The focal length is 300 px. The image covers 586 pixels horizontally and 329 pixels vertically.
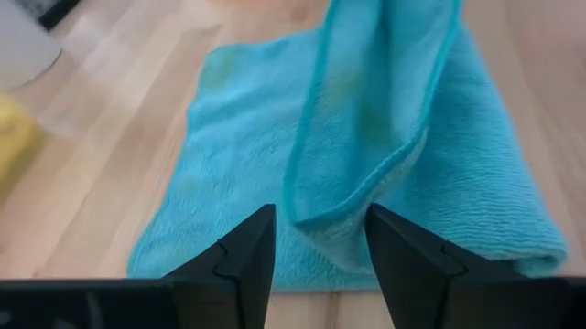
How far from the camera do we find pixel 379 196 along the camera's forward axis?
120 mm

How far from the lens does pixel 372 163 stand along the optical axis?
14.5cm

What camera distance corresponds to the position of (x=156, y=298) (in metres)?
0.035

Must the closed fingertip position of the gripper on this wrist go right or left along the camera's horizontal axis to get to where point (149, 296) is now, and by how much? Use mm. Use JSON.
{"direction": "left", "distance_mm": 27}

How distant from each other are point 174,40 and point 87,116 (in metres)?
0.115

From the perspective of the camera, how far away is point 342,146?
0.150 meters

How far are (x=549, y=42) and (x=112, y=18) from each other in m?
0.485

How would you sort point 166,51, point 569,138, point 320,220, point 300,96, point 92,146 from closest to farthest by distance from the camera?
point 320,220
point 569,138
point 300,96
point 92,146
point 166,51

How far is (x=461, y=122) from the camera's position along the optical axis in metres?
0.146

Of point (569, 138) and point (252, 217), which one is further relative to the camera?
point (569, 138)

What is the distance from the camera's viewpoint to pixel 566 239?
0.113 meters

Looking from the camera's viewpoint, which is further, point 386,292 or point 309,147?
point 309,147

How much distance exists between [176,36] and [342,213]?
0.969 ft

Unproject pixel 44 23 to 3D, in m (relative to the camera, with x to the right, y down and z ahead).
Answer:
(-0.397, -0.228, 0.464)

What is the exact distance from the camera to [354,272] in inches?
4.99

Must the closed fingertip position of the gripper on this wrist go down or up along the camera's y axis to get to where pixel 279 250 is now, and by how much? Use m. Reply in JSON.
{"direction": "down", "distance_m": 0.021}

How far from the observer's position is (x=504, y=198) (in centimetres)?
11.9

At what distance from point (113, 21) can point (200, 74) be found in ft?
0.825

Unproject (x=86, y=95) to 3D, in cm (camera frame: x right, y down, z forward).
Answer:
(-21.5, -7.4, 30.2)

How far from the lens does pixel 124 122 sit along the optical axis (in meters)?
0.252

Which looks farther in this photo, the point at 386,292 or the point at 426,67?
the point at 426,67

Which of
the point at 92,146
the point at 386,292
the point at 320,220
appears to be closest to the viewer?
the point at 386,292

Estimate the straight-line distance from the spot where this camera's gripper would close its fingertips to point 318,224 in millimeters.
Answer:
5

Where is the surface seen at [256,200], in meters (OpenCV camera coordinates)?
(-0.022, 0.018, 0.165)

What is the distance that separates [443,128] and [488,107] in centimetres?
2.5

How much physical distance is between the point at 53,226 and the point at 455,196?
0.832ft

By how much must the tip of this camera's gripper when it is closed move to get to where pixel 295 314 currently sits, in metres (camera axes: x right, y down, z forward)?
(-0.010, 0.045, 0.018)
